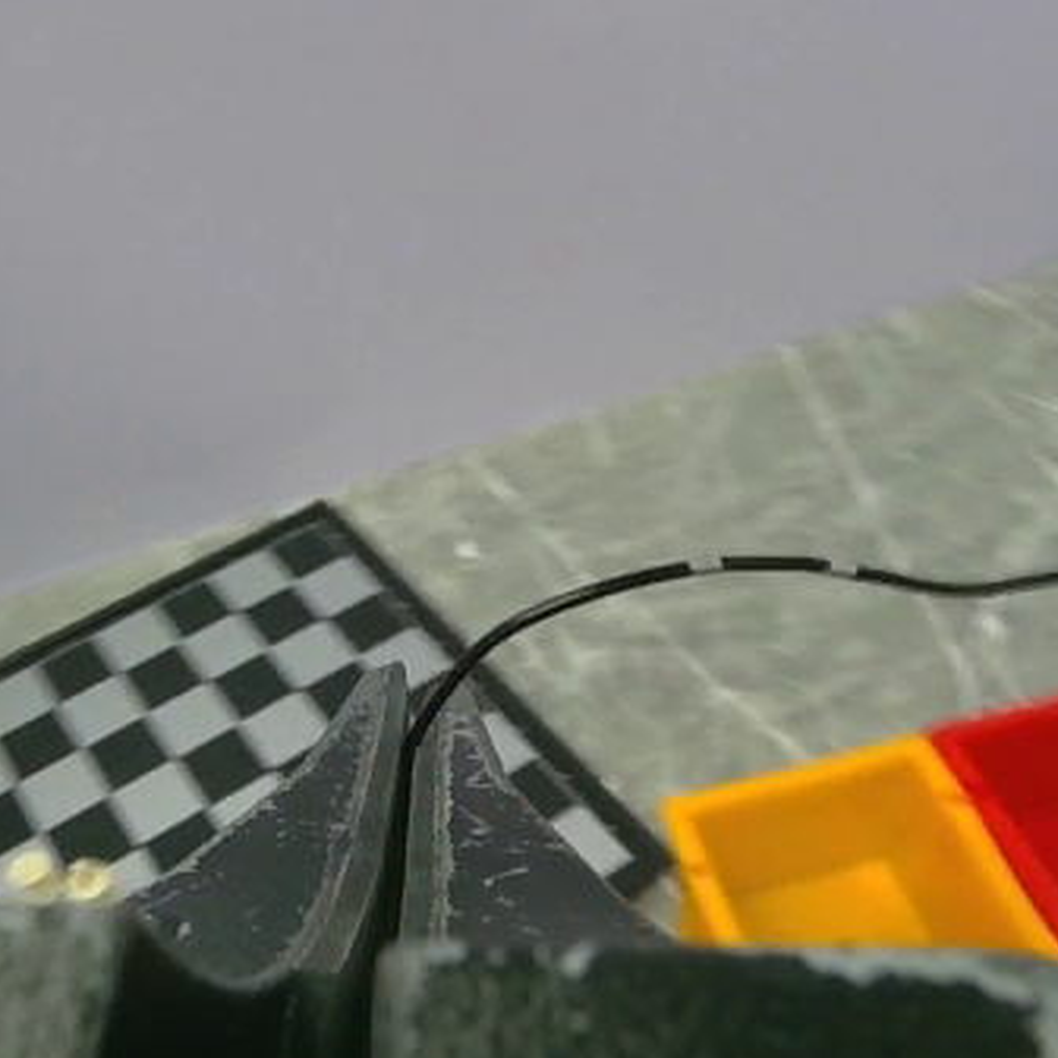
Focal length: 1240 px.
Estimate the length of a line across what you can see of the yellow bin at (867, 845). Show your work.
Physical size ≈ 12.7 cm
Edges: (671, 835), (995, 847)
Size in pixels = √((995 − 671)² + (847 − 835)²) = 324 px
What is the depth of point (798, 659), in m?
0.659
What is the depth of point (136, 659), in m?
0.667
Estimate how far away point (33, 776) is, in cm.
61.6
